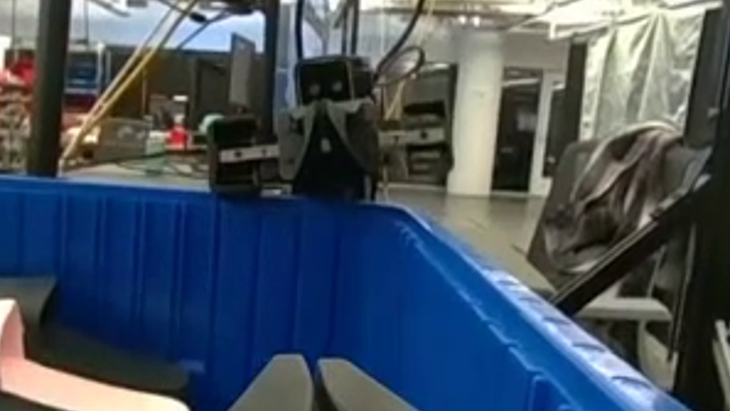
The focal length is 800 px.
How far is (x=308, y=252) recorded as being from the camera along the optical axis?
627 millimetres

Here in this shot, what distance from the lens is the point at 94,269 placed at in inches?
25.09

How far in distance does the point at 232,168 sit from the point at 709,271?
0.587 metres

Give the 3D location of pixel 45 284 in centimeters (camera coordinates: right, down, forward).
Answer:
(-26.0, 6.4, 61.6)

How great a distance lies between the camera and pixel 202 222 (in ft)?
2.059

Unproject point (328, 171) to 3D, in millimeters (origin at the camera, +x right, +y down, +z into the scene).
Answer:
(-32, -27, 654)

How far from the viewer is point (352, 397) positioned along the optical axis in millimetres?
90

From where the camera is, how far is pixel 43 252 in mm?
638

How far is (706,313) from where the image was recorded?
952 mm

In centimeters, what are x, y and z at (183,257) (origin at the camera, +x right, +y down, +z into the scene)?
(-14.8, 4.2, 63.2)

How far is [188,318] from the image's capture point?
0.638m

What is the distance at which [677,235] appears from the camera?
96.9 cm

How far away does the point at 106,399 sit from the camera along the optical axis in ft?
1.637
